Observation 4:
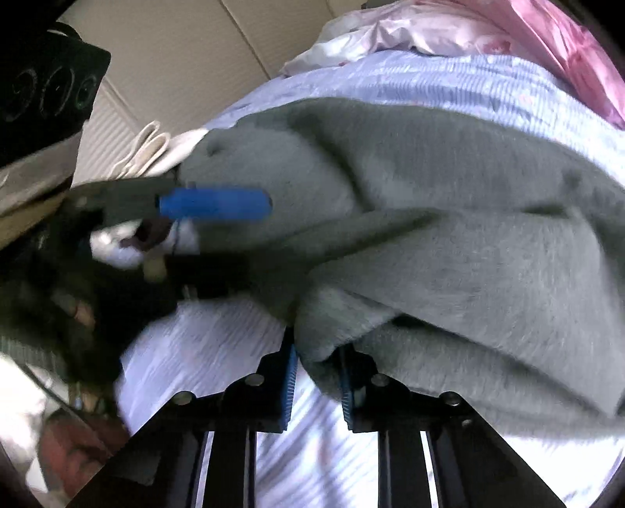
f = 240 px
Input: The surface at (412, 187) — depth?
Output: 151 millimeters
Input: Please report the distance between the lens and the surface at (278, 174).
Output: 196 millimeters
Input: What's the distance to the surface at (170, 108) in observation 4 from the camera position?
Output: 972 millimeters
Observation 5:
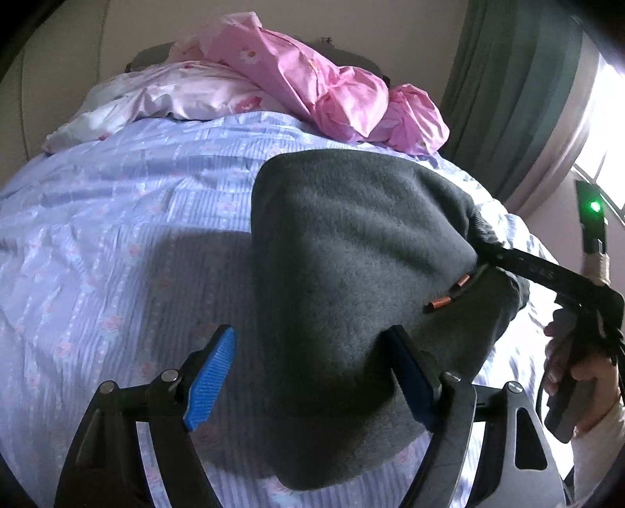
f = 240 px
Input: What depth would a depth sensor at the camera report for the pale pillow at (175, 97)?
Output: 403 millimeters
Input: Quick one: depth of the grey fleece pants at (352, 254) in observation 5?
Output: 125 millimeters
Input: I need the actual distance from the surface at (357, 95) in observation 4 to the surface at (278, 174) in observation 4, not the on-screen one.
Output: 254 millimeters
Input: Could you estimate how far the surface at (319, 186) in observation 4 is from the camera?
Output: 188 millimeters
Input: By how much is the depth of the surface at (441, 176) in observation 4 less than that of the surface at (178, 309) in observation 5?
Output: 51 millimeters
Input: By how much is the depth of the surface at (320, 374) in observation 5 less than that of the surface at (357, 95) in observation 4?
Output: 223 millimeters
